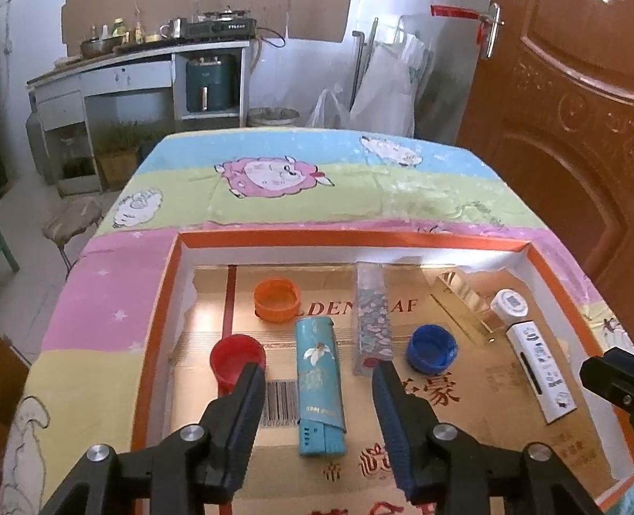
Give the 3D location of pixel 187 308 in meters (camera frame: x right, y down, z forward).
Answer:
(-0.087, 0.033, 0.203)

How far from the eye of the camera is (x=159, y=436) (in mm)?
131

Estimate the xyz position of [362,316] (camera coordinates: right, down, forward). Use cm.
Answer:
(2.6, 3.4, 18.5)

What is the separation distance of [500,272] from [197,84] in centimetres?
157.9

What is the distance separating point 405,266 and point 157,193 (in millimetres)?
262

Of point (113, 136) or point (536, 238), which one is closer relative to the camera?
point (536, 238)

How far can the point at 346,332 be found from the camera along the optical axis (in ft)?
0.652

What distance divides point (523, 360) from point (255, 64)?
190.5 centimetres

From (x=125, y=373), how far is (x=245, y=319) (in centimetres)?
8.5

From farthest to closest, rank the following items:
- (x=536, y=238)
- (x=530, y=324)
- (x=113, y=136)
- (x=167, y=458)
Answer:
(x=113, y=136) → (x=536, y=238) → (x=530, y=324) → (x=167, y=458)

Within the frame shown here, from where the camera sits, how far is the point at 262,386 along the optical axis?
0.350 ft

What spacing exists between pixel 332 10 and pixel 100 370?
2.034 meters

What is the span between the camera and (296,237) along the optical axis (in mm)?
229

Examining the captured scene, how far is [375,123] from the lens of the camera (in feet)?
4.308

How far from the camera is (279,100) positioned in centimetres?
177.8

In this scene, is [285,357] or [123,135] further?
[123,135]

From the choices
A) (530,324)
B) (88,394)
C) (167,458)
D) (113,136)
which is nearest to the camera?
(167,458)

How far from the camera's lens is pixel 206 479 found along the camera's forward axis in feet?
0.198

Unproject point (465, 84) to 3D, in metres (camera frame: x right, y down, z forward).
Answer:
(0.650, -0.789, 1.198)

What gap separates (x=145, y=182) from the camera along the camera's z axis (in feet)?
1.114

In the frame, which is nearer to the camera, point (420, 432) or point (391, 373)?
point (420, 432)

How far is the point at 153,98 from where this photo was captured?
1.490 meters

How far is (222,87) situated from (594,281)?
63.57 inches
